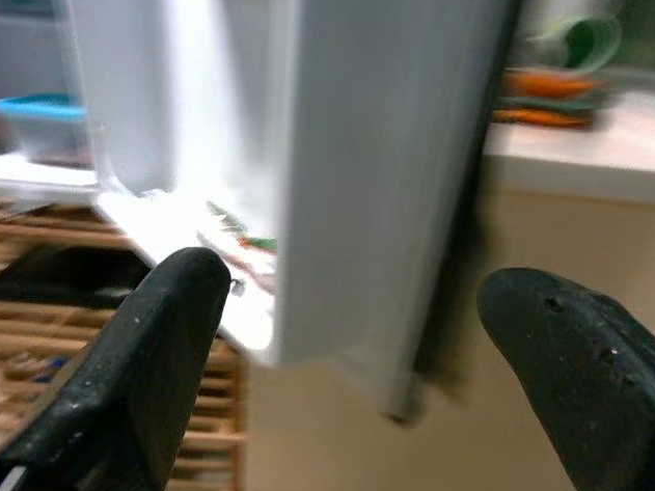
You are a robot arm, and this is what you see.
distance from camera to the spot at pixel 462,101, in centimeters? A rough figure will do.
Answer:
19 centimeters, roughly.
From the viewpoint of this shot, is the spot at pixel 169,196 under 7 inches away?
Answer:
no
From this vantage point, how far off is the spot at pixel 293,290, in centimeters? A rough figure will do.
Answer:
Around 22 centimeters.
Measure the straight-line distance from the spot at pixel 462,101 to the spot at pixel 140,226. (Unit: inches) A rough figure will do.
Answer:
That's roughly 12 inches.
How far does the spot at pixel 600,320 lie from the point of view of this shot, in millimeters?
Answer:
I'd say 68 millimeters.
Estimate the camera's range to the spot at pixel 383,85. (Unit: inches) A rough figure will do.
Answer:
The spot at pixel 383,85 sits about 8 inches away.
